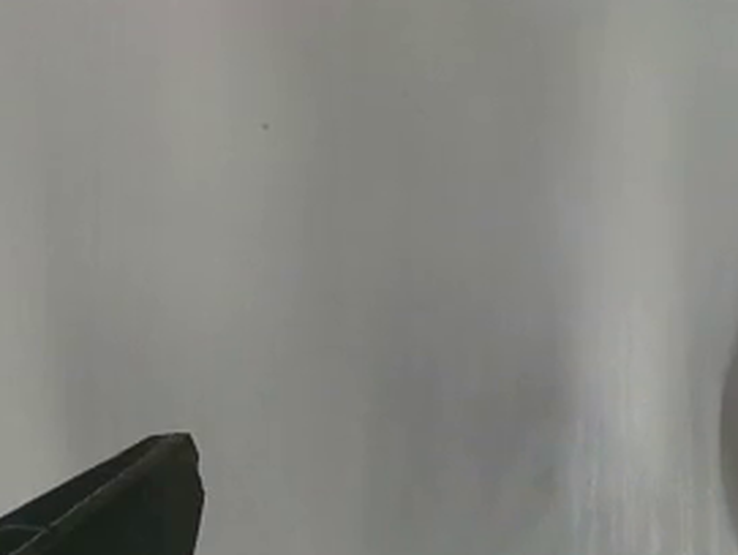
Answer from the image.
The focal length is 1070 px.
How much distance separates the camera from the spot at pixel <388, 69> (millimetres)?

Depth: 215 mm.

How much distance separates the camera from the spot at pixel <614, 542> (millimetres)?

Depth: 205 mm.

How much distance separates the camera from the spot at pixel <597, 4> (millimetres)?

Depth: 211 mm.

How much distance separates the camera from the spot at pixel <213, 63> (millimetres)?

Depth: 219 mm.

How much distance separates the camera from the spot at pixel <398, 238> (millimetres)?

Depth: 213 mm.

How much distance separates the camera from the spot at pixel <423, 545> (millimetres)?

Depth: 210 mm.

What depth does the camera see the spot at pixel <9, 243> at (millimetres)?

Roughly 222 mm.

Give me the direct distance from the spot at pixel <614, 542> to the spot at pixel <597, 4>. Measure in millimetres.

Roughly 107 mm in a straight line.

